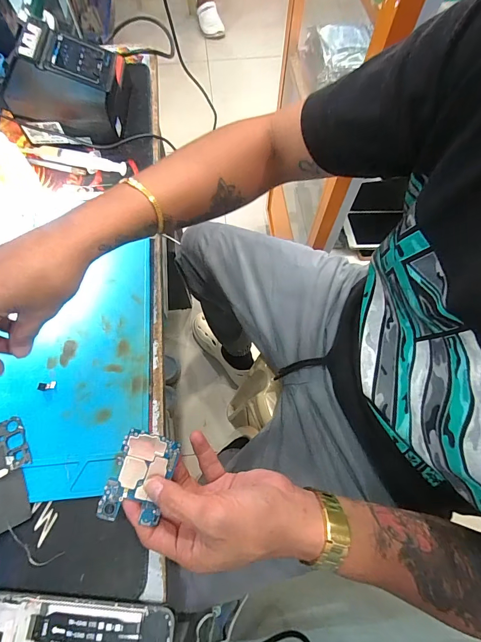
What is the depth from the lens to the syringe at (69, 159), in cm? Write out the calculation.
Opposite edges: (23, 151), (127, 169)
Real span across the line of sight ≈ 14.2 cm
Apparent span = √((127 - 23)² + (169 - 151)²) = 106 px
Focal length ≈ 340 px
Depth = focal length × real span / apparent span = 340 × 14.2 / 106 = 45.5 cm
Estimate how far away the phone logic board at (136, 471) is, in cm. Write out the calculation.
Opposite edges: (140, 430), (111, 521)
Real span across the line of sight ≈ 7.7 cm
Apparent span = √((140 - 111)² + (521 - 430)²) = 96 px
Depth = focal length × real span / apparent span = 340 × 7.7 / 96 = 27.3 cm
